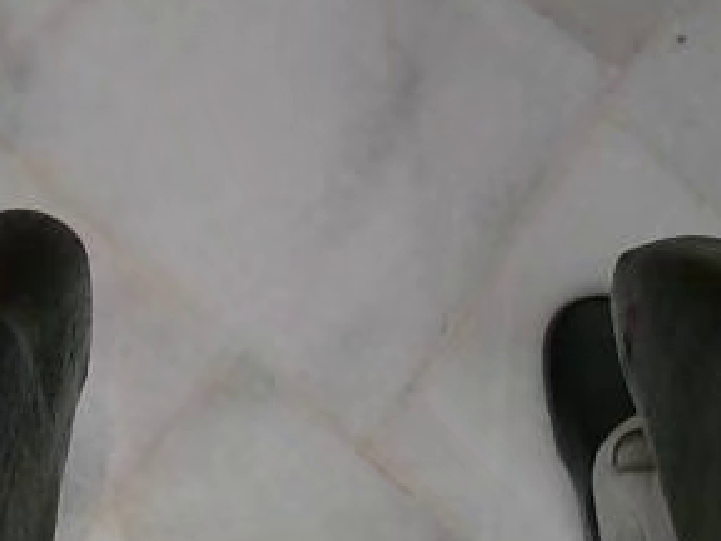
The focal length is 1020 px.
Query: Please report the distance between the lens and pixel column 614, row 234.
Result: Somewhere near 63.3 centimeters.
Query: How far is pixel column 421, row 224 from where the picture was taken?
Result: About 64.5 centimeters from the camera.
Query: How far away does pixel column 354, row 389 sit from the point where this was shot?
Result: Close to 65.1 centimeters.
